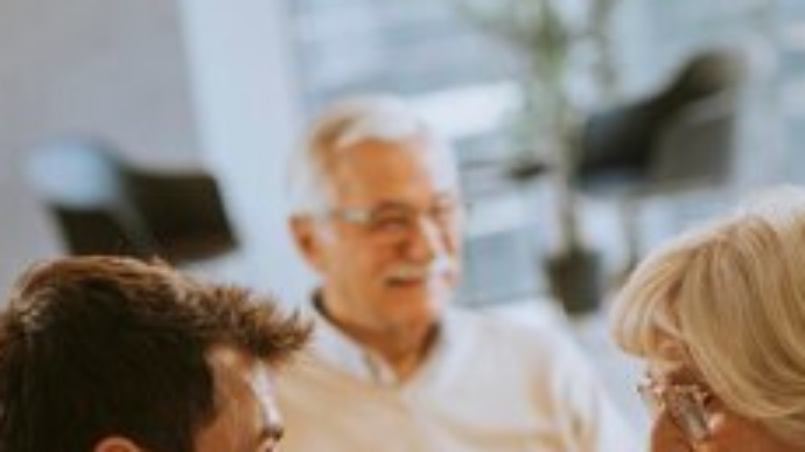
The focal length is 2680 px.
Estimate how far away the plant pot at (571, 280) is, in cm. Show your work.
Endpoints: (575, 243), (575, 317)
Physical size ≈ 23.7 cm
Apparent size = 317 - 243 = 74 px
Distance = focal length · physical size / apparent size = 2680 · 23.7 / 74 = 858.3 cm
